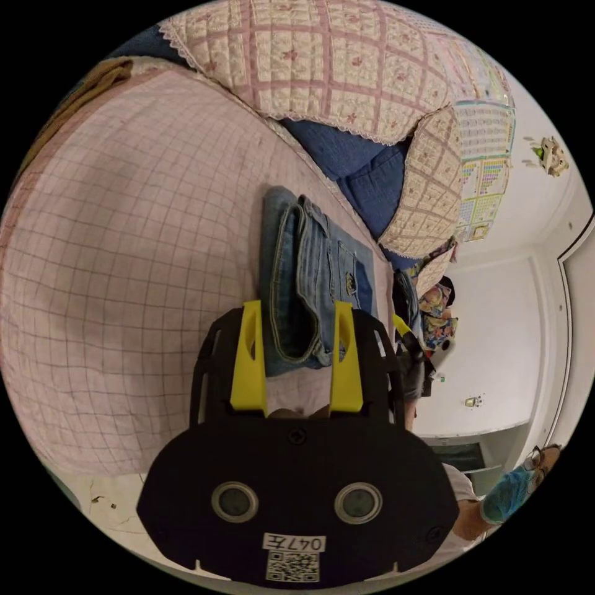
### camera to the blue jeans at pixel (310, 291) distance pls
Roughly is fine.
23 centimetres

### Estimate how far the spot at (181, 223) lies from the blue backrest at pixel (346, 161) in the physical scene. Roughly is fine.
54 centimetres

### Please compute the straight-line distance between the blue jeans at pixel (310, 291) and the spot at (207, 244). Roughly is fine.
14 centimetres

### checking depth order, the spot at (169, 345) or the blue backrest at pixel (346, 161) nearer the camera?
the spot at (169, 345)

### If I drew a straight line from the spot at (413, 324) to the spot at (434, 314), how long would it be? Roughly is fine.
164 centimetres

### In terms of distance to the camera, which is greater: the spot at (283, 277) or the spot at (434, 314)?
the spot at (434, 314)

### How far does the camera sit from the spot at (207, 244)? Roughly is fine.
17 centimetres

### Let me know the depth of the spot at (181, 223). Roughly is fine.
14 centimetres

